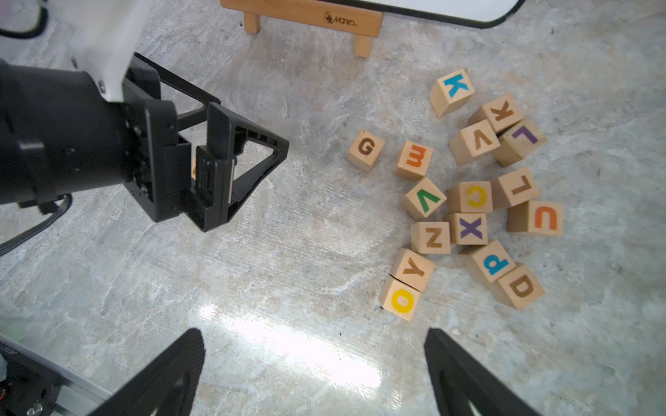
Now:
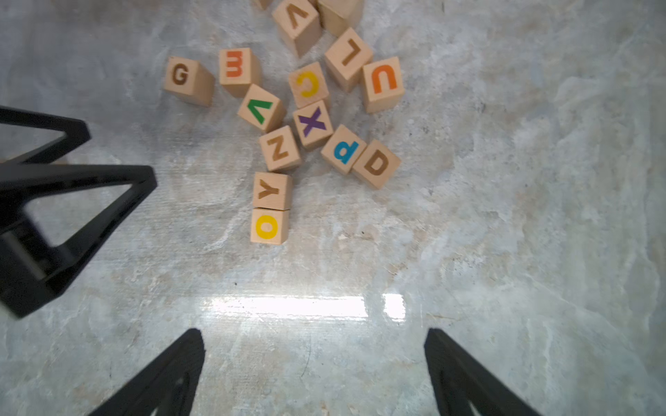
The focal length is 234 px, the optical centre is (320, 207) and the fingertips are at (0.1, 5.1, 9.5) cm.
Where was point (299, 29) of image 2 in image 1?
[480, 151]
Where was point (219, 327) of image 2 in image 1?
[310, 368]
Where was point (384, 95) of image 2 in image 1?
[542, 231]
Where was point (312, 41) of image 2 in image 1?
[478, 158]
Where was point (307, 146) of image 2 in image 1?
[458, 244]
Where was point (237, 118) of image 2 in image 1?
[389, 191]
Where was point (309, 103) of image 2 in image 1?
[472, 212]
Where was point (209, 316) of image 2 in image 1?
[305, 354]
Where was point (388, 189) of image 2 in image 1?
[511, 306]
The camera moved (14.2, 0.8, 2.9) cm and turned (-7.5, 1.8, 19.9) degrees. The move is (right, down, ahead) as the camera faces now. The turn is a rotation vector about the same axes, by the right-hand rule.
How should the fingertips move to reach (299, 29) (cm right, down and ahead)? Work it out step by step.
Match in image 1: (480, 151)
Lens distortion: small
Without the rotation = (480, 151) rotated by (7.5, -1.8, -19.9) degrees = (443, 67)
Shift in x = 443 - 299 = 144 px
Pixels from centre = 443 - 320 = 123 px
Depth = (focal length * move right - pixels from centre * move ahead) / shift = (234 * 14.2 - 123 * 2.9) / 144 = (3322.8 - 356.7) / 144 = 2966.1 / 144 = 20.6 cm
Right of the camera ~ -1.8 cm
Down from the camera ~ -14.7 cm
Offset = (right, down, depth) - fingertips = (-1.8, -14.7, 20.6) - (0.1, 5.1, 9.5) = (-1.9, -19.8, 11.1) cm
Is that point where the fingertips would close? no
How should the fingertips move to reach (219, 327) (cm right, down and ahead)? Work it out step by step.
Match in image 1: (310, 368)
Lens distortion: small
Without the rotation = (310, 368) rotated by (7.5, -1.8, -19.9) degrees = (350, 322)
Shift in x = 350 - 219 = 131 px
Pixels from centre = 350 - 320 = 30 px
Depth = (focal length * move right - pixels from centre * move ahead) / shift = (234 * 14.2 - 30 * 2.9) / 131 = (3322.8 - 87) / 131 = 3235.8 / 131 = 24.7 cm
Right of the camera ~ -10.7 cm
Down from the camera ~ 11.8 cm
Offset = (right, down, depth) - fingertips = (-10.7, 11.8, 24.7) - (0.1, 5.1, 9.5) = (-10.8, 6.7, 15.2) cm
Is that point where the fingertips would close? no
